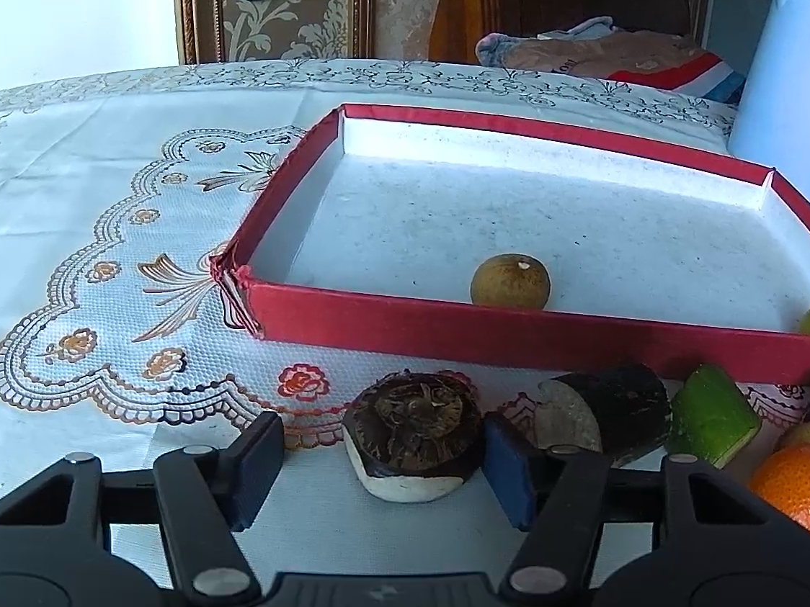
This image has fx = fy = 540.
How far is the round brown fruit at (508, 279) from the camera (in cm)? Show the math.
Actual span ≈ 3.0 cm
Edge pixels: (472, 277), (549, 283)
Apparent span = √((549 - 472)² + (283 - 277)²) = 77 px
Distance = focal length × actual span / apparent span = 540 × 3.0 / 77 = 21.0 cm
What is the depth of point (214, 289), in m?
0.226
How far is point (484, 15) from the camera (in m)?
1.079
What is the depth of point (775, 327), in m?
0.218
